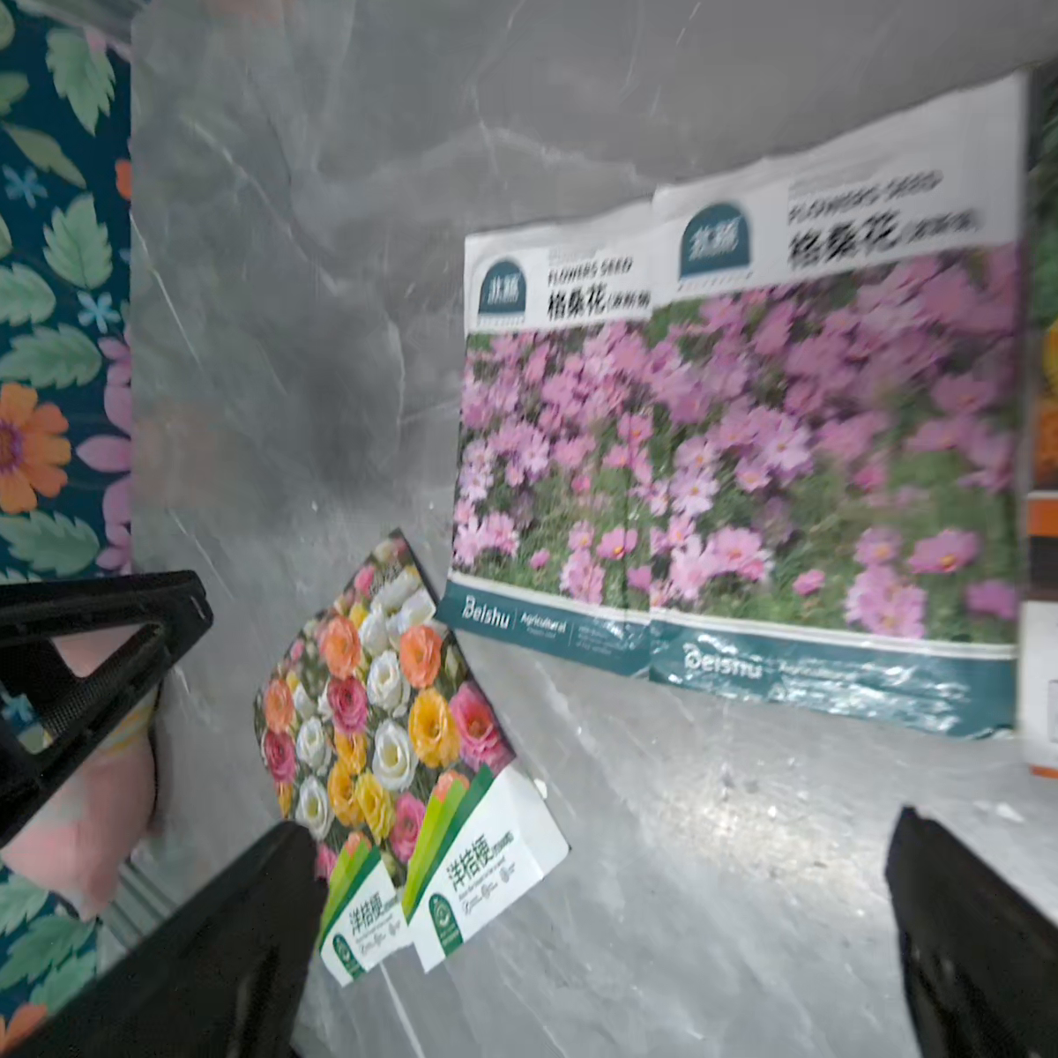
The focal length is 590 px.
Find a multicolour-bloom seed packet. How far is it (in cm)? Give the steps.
Pixel: (389, 755)
Edges: (301, 631), (464, 939)
Size in the image = sqrt((464 - 301)**2 + (939 - 631)**2) = 348 px
Actual size ~ 19.2 cm
Distance = focal length * actual size / size in the image = 590 * 19.2 / 348 = 32.6 cm
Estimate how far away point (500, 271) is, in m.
0.275
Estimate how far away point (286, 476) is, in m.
0.387
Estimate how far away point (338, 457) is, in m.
0.352
